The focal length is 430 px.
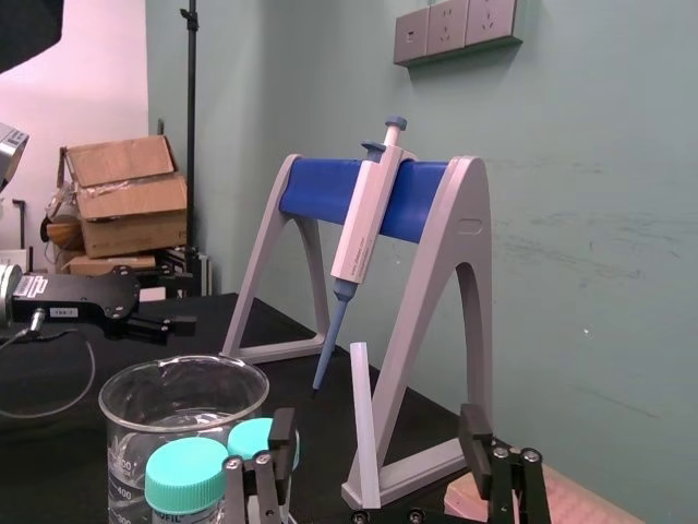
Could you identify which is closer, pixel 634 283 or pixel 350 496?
pixel 350 496

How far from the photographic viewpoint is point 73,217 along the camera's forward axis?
1.97 m

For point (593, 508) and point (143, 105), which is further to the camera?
point (143, 105)

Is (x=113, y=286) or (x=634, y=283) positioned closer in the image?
(x=113, y=286)

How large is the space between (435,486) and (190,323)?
259 mm

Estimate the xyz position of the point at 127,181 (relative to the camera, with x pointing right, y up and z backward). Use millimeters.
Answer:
(-903, 348, -1703)

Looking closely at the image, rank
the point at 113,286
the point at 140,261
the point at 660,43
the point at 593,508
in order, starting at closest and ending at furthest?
the point at 593,508 < the point at 113,286 < the point at 660,43 < the point at 140,261

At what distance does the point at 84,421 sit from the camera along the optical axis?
0.41m

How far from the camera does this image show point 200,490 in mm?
171

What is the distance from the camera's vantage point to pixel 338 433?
42.3 centimetres

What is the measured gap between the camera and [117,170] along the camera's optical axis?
1684mm

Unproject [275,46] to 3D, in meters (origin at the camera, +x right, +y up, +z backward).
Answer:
(-0.235, 0.672, -1.288)

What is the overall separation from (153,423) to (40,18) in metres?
1.25

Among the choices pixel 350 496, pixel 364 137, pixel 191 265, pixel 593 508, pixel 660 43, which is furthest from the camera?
pixel 191 265

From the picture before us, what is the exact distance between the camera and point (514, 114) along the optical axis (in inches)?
27.74

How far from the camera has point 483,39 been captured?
0.69 metres

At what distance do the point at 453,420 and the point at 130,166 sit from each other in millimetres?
1697

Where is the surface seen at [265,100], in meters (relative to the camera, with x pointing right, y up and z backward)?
(-0.279, 0.534, -1.360)

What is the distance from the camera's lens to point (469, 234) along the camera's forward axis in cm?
32.8

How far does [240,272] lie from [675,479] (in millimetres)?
1355

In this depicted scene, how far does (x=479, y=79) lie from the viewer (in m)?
0.75

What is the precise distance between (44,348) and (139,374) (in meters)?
0.39

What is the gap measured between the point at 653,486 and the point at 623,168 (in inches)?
17.12
